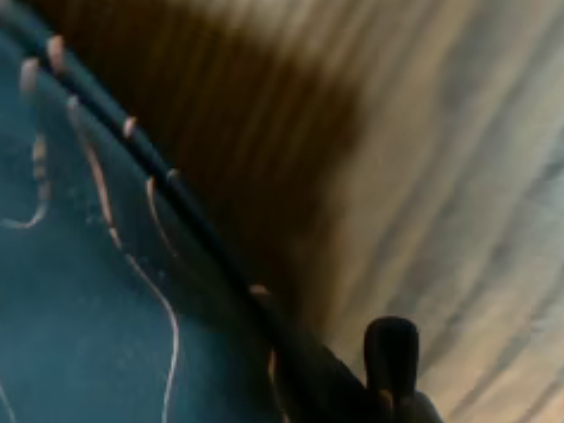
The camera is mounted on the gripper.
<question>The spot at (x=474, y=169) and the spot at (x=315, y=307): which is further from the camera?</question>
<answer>spot at (x=315, y=307)</answer>
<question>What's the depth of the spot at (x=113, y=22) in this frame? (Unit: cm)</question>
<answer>11.4</answer>
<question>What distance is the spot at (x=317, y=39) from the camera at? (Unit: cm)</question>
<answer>10.8</answer>
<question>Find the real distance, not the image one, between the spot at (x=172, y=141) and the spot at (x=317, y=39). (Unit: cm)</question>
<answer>3.0</answer>
